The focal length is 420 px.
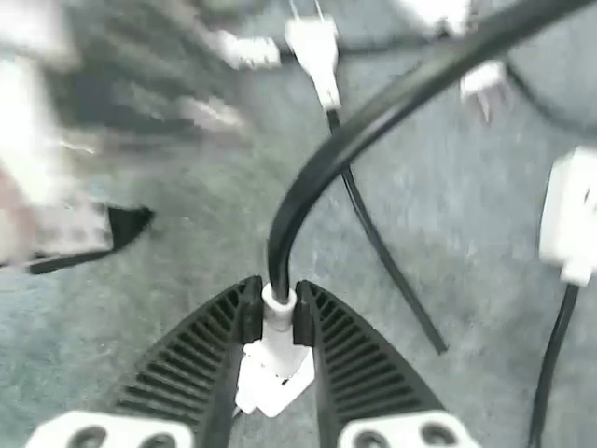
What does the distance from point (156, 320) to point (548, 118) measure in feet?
0.734

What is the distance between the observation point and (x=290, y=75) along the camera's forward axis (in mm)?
219

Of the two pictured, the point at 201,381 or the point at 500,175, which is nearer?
the point at 201,381

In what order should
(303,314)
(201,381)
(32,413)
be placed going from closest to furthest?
(201,381) < (303,314) < (32,413)

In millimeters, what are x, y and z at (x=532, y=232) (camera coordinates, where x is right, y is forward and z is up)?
(112, 212, -4)

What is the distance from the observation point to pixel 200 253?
0.698ft

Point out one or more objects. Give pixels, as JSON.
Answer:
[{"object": "held plug", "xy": [270, 369]}]

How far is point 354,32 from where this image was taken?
220 mm

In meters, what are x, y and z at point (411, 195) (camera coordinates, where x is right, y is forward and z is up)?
(0.053, 0.214, 0.015)

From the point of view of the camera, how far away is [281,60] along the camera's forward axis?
0.216 meters

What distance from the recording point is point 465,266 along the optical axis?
211mm

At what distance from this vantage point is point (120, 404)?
80 millimetres

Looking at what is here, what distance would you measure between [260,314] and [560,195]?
160mm

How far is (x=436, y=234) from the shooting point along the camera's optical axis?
21.2 cm

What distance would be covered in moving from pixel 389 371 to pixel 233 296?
0.162 ft

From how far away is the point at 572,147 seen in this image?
0.215 metres

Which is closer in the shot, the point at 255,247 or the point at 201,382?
the point at 201,382

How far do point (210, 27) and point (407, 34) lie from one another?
0.337ft
